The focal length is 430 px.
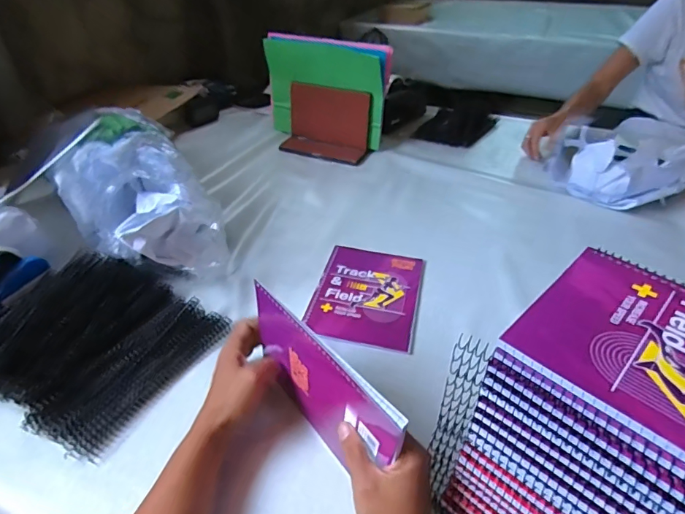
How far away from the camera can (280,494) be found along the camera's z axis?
1.329 feet

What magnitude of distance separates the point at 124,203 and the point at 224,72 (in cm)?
130.5

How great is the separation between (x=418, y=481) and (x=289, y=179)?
701mm

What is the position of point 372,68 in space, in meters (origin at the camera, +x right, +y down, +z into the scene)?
(0.063, -0.391, 0.891)

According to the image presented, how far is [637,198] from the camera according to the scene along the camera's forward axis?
2.595 feet

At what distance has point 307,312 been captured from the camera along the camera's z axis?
60.3 centimetres

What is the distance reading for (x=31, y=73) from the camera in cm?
102.2

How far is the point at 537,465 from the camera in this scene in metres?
0.29

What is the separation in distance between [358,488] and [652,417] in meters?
0.20

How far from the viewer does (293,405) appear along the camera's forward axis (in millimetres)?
470

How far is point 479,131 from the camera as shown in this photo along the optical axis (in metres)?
1.07

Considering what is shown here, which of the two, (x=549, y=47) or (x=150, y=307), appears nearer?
(x=150, y=307)

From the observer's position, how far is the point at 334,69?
0.92 m

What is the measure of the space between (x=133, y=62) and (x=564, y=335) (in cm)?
149.6

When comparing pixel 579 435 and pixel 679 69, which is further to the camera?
pixel 679 69

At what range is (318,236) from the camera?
2.562ft

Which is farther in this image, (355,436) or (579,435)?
(355,436)

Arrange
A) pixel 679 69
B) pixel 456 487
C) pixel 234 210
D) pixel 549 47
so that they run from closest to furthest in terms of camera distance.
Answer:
pixel 456 487, pixel 234 210, pixel 679 69, pixel 549 47

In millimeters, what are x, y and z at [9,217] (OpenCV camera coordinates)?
(-468, -55, 604)

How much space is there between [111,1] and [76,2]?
0.12 meters

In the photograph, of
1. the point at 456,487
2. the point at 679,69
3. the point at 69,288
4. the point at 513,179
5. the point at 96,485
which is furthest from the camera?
the point at 679,69

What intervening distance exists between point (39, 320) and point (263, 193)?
0.46 meters

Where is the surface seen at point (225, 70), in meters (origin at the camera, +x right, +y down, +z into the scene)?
(-0.466, -0.741, 1.710)
